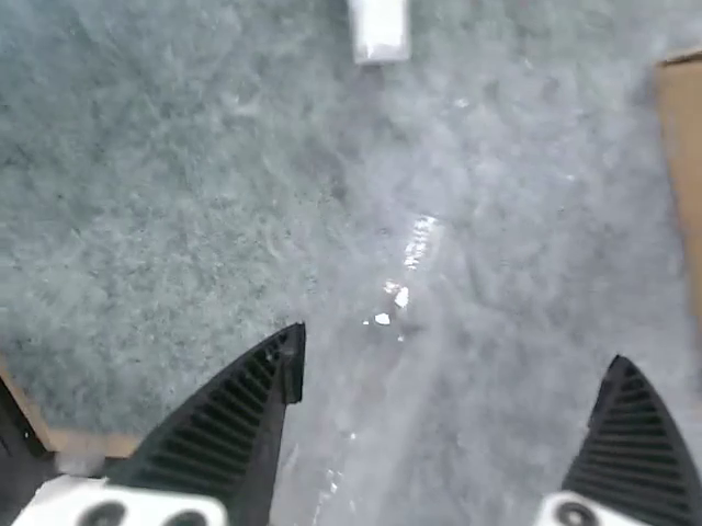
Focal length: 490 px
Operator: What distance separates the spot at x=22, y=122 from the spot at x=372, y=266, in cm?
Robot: 12.3
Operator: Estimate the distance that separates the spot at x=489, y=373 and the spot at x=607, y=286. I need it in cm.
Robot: 5.6
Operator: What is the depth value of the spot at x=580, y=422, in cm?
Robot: 20.3
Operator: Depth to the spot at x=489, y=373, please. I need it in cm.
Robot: 19.4
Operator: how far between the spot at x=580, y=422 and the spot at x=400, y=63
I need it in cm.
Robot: 15.7
